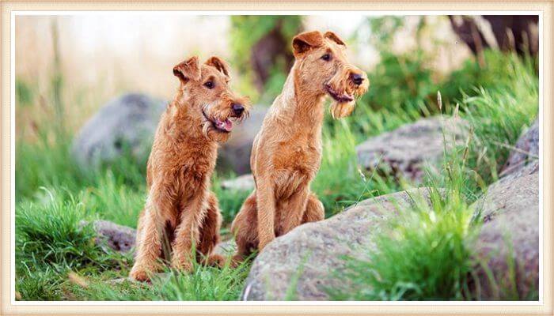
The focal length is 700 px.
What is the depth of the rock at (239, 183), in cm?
810.2
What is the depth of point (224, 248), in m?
6.54
